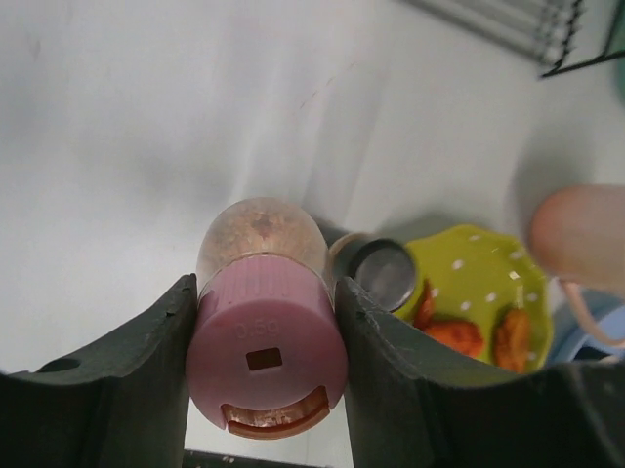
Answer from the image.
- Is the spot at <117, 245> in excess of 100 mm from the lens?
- Yes
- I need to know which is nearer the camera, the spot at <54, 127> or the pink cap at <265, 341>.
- Looking at the spot at <54, 127> and the pink cap at <265, 341>, what sits nearer the lens is the pink cap at <265, 341>.
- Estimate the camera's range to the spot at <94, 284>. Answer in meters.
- The spot at <94, 284> sits 0.266 m from the camera.
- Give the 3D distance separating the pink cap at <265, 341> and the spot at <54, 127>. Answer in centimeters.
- Measured point to point, the pink cap at <265, 341> and the spot at <54, 127> are 22.0 cm apart.
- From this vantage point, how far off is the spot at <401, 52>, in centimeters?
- The depth of the spot at <401, 52> is 32.0 cm.
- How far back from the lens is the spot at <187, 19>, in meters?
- Along the camera's viewing axis, the spot at <187, 19> is 0.265 m out.
